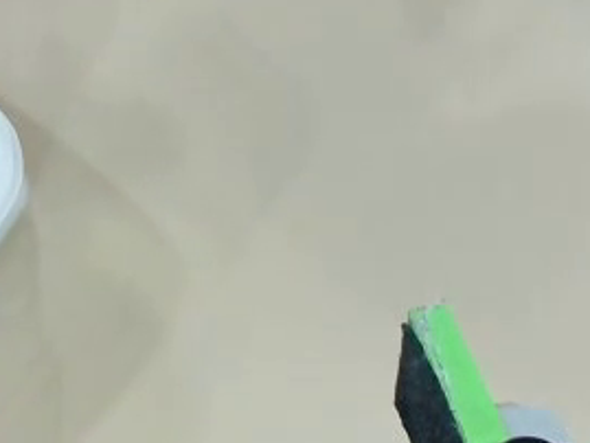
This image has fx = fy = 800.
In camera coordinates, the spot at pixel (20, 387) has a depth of 44.5 centimeters.
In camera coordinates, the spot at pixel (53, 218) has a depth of 45.4 centimeters.
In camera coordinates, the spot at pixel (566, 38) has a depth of 48.2 centimeters.
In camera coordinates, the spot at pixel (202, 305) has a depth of 45.6 centimeters.
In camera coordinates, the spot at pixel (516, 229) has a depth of 47.0 centimeters.
